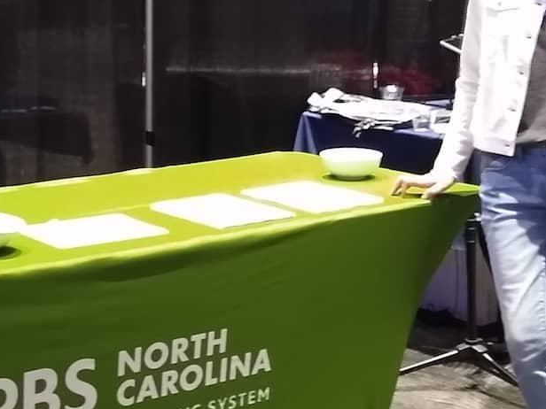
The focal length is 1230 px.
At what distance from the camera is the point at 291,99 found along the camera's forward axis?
4.30 meters

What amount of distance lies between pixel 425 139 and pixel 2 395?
2012mm

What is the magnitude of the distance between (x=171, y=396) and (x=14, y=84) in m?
1.52

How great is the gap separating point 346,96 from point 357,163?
1.45 meters

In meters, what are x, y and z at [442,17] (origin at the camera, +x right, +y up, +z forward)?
(0.63, 0.71, 4.73)

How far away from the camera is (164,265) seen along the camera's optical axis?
2215mm

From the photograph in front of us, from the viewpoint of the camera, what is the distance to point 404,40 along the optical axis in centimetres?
465

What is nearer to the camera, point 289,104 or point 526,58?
point 526,58

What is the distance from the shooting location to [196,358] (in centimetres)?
236

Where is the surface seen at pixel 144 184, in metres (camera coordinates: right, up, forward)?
(-0.29, 0.04, 2.76)

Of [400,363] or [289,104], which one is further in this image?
[289,104]

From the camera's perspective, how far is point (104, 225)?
2355 millimetres

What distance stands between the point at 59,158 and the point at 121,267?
1.64 metres

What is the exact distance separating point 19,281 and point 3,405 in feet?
0.77

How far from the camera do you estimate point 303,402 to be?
103 inches

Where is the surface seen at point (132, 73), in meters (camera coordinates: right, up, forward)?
(-0.44, 0.41, 3.86)

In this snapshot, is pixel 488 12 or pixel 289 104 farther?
pixel 289 104

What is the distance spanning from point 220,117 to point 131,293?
199 centimetres

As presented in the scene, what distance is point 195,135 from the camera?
407 cm

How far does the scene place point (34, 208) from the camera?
250cm

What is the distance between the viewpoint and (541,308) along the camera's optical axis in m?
2.65
